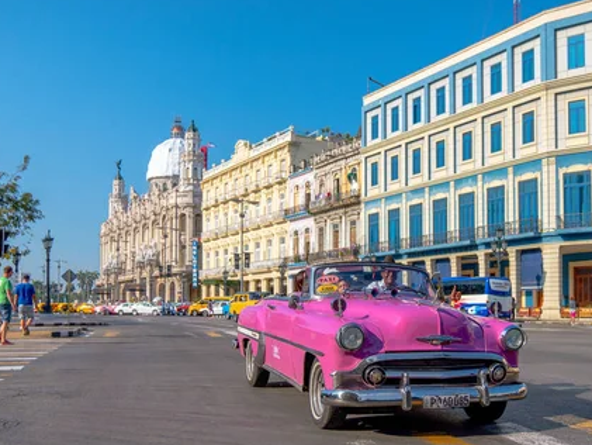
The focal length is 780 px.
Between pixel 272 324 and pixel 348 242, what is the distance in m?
52.7

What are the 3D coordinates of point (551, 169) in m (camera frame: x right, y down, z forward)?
(13.74, -2.83, 42.03)

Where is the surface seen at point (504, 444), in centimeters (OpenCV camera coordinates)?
(180, 191, 673)

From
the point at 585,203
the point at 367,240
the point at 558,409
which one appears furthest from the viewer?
the point at 367,240

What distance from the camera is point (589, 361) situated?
15.2 metres

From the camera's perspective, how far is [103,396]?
9556mm

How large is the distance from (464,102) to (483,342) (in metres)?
43.6

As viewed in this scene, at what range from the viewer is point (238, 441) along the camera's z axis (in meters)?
6.79

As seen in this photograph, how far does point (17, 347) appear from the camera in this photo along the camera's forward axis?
17.7m

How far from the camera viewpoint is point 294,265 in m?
69.0

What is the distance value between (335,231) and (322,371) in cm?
5687

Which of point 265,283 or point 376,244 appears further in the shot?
point 265,283

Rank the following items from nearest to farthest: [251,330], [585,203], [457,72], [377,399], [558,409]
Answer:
[377,399] → [558,409] → [251,330] → [585,203] → [457,72]

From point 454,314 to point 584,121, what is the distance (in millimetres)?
37267

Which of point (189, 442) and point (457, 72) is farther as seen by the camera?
point (457, 72)

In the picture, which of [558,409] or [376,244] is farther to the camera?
[376,244]

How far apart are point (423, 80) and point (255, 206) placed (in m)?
30.0

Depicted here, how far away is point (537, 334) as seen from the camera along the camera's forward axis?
1057 inches

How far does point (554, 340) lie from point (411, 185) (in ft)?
103

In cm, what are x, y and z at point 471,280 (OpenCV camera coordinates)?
(910, 302, 4045)

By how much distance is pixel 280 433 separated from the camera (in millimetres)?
7180

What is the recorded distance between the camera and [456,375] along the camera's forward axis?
676 centimetres

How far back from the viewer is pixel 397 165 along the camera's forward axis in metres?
55.3
